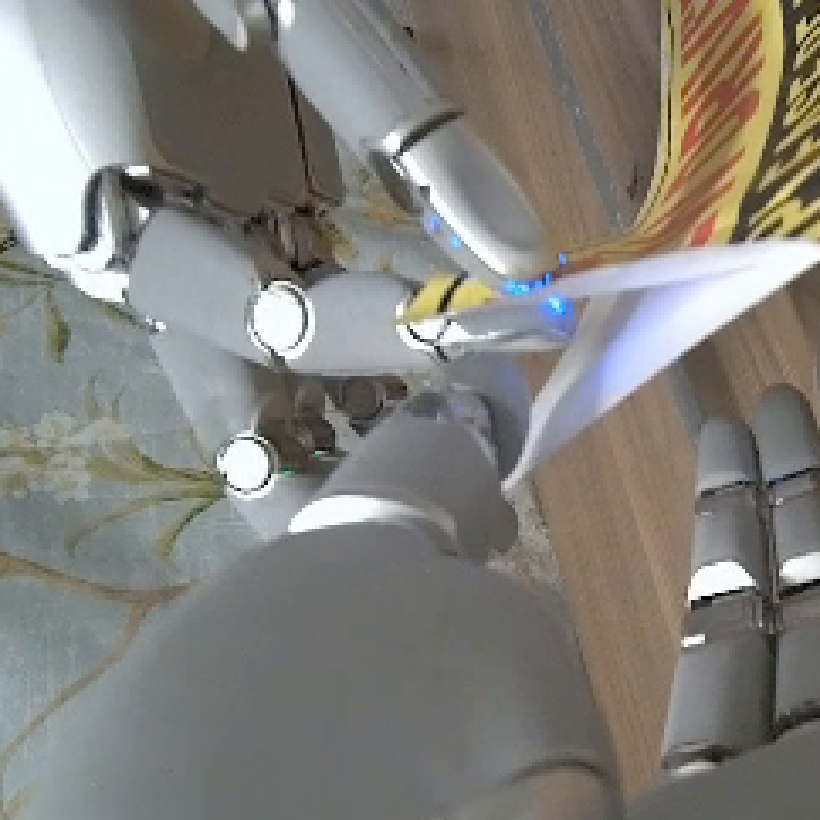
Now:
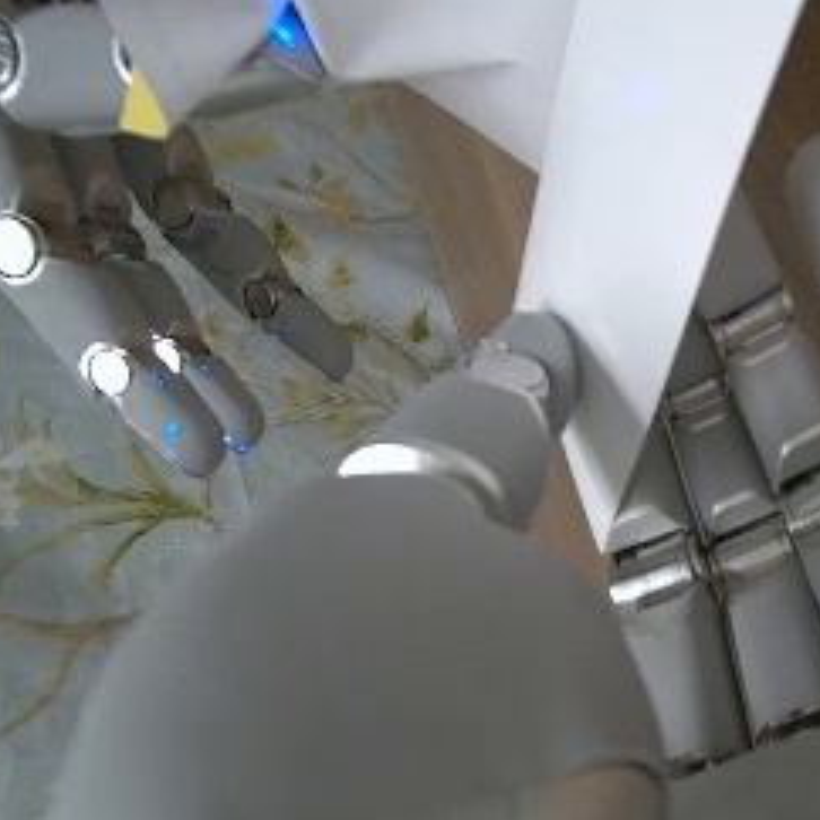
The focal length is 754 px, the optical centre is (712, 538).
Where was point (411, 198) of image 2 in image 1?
hidden
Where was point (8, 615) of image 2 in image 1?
[81, 579]
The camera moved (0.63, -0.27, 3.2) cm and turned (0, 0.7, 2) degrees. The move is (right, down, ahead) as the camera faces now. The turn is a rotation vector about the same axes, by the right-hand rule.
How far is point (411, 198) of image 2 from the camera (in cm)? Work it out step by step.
In image 1: hidden, so can't triangulate
Depth by eye ≈ 70.7 cm
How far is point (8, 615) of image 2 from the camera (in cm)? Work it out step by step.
In image 1: (81, 579)
Lens distortion: small
With the camera's turn undone = (81, 579) rotated by (0, -0.7, -2) degrees = (67, 602)
Shift in x = 67 − 8 = 59 px
Pixels from centre = 67 − 712 = -645 px
Depth = (focal length × move right − pixels from centre × move ahead) ÷ shift = (754 × 0.63 − (-645) × 3.2) ÷ 59 = (475.02 − (-2064)) ÷ 59 = 2539.02 ÷ 59 = 43.0 cm
